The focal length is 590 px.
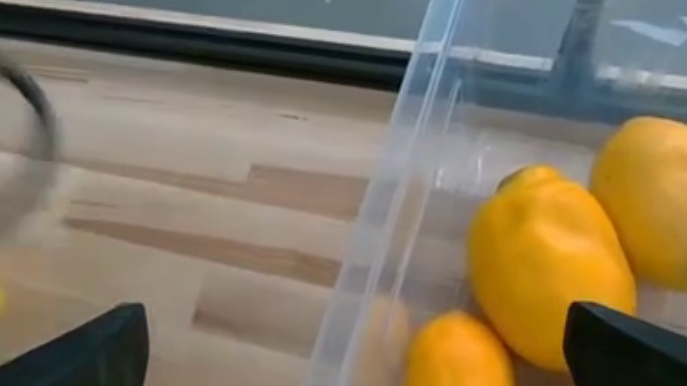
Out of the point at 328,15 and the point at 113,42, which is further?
the point at 328,15

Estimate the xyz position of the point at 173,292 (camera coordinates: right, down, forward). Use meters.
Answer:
(-0.108, 0.063, 0.362)

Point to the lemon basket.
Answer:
(450,136)

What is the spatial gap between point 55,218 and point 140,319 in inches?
13.25

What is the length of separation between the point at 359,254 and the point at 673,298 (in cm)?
21.6

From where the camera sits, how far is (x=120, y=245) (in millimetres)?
379

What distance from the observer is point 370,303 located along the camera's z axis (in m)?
0.205

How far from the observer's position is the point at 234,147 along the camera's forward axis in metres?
0.402

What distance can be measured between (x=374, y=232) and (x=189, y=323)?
0.618ft

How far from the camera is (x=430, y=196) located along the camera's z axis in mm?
371

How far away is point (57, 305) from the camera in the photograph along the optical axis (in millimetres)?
366

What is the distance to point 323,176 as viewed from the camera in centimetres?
38.6

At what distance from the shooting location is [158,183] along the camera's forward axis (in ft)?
1.300

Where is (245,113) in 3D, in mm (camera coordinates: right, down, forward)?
(-69, -55, 413)

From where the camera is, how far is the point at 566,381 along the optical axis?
0.305 metres

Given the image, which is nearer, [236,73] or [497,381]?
[497,381]

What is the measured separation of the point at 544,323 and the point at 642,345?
200 mm

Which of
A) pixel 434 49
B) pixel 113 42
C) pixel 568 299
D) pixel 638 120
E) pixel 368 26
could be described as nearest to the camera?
pixel 434 49
